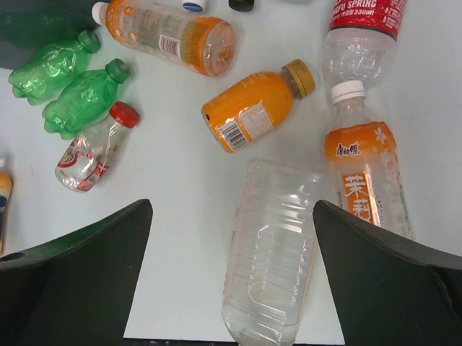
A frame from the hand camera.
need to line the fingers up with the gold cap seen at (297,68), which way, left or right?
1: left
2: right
2
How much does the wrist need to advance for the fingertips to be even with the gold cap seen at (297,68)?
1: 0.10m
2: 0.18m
2
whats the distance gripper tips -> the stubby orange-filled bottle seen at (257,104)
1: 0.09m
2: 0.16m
2
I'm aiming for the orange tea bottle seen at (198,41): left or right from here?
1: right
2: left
2
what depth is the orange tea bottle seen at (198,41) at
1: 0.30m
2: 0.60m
1
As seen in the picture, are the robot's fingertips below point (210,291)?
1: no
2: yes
1
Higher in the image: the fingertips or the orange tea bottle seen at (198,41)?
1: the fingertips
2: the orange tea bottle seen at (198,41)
2
